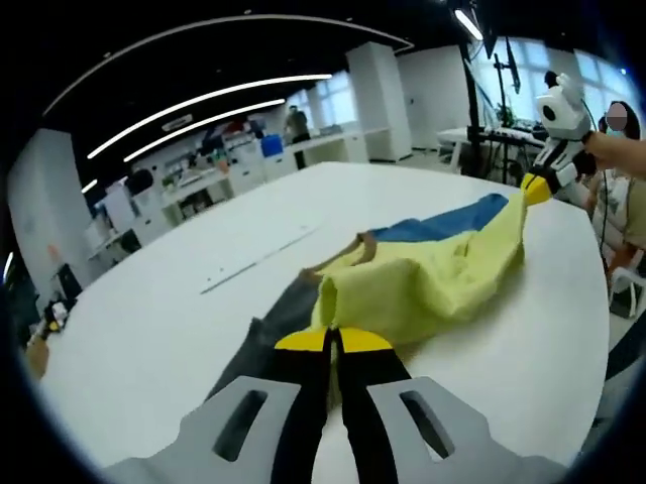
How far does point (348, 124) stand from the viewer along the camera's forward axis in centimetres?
423.8

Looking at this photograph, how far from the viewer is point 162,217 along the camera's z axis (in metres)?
1.732

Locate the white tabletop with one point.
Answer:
[132,333]

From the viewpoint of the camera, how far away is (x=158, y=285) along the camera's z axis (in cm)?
37.5

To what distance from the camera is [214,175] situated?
2.032 meters

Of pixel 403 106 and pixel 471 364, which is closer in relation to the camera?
pixel 471 364

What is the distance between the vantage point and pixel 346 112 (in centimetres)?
426.0

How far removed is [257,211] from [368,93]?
12.833ft

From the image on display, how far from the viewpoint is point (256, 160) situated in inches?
85.17

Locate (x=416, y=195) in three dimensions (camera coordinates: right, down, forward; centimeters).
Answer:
(21.0, -10.7, 50.0)

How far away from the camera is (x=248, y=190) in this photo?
6.979 feet

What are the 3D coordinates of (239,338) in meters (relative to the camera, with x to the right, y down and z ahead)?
(-0.119, 0.129, 0.235)

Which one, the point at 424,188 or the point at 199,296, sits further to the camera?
the point at 424,188

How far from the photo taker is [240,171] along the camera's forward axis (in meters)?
2.043

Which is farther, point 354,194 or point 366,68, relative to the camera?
point 366,68

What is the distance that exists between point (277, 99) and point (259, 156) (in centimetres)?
389.5

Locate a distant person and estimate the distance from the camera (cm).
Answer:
[298,123], 347.2 cm

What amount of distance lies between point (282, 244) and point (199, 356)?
26.4 cm

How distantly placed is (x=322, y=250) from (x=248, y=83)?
4.913 m
